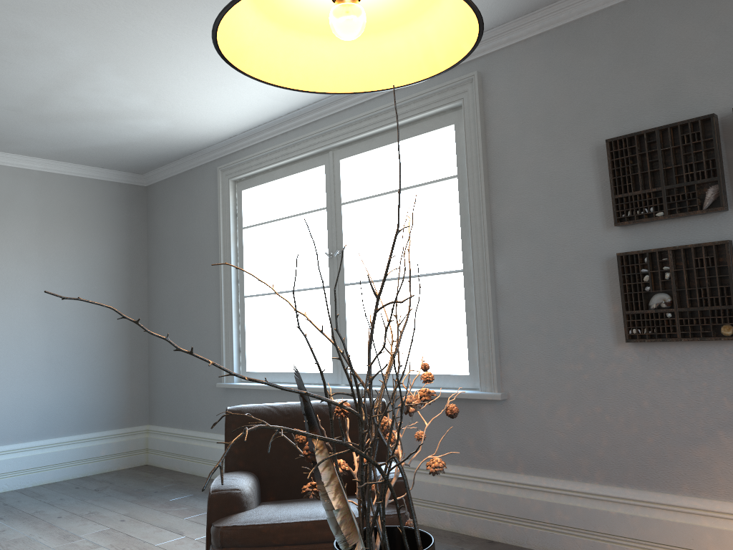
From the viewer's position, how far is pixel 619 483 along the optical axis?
297cm

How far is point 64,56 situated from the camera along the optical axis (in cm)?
355

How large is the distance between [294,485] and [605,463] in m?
1.48

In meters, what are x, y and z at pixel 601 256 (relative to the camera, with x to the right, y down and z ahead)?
(1.14, -0.07, 3.07)

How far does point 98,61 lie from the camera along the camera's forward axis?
11.9 ft

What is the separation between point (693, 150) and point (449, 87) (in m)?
1.44

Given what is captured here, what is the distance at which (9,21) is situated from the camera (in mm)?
3148

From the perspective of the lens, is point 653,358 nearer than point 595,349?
Yes

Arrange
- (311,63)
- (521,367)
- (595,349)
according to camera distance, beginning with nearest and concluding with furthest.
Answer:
1. (311,63)
2. (595,349)
3. (521,367)

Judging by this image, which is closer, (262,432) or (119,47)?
(262,432)

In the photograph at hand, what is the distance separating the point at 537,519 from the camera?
3.20 meters

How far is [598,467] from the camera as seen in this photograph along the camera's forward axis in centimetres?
304

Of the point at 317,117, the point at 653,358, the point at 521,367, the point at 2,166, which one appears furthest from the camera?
the point at 2,166

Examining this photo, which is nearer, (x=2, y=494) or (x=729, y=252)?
(x=729, y=252)

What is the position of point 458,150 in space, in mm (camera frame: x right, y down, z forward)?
(539, -708, 3721)

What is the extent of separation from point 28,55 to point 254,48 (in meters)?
2.86

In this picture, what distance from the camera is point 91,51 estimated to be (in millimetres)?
3518

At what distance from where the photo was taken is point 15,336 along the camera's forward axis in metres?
5.24

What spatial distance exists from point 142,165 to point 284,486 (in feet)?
12.6

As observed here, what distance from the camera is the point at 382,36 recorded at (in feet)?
4.53

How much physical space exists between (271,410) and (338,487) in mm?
2066

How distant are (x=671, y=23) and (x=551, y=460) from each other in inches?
84.9

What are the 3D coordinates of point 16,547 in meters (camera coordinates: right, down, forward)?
(-1.99, 1.57, 3.61)
